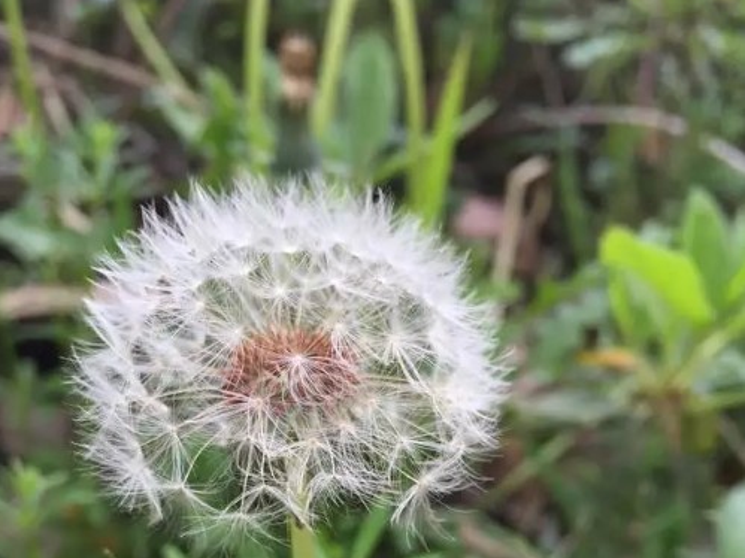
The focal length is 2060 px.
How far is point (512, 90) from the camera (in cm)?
58.8
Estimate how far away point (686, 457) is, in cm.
46.8
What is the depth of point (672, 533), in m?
0.458
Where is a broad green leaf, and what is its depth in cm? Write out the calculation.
Position in the image: (444, 136)
Opposite edges: (427, 220), (466, 35)
Apparent span = √((466 - 427)² + (220 - 35)²) = 189 px
True span ≈ 4.3 cm
Depth = focal length × true span / apparent span = 2060 × 4.3 / 189 = 46.9 cm
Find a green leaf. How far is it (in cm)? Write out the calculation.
Position in the image: (368, 100)
Opposite edges: (363, 179), (373, 32)
Apparent span = √((373 - 363)² + (179 - 32)²) = 147 px
True span ≈ 3.5 cm
Depth = focal length × true span / apparent span = 2060 × 3.5 / 147 = 49.0 cm
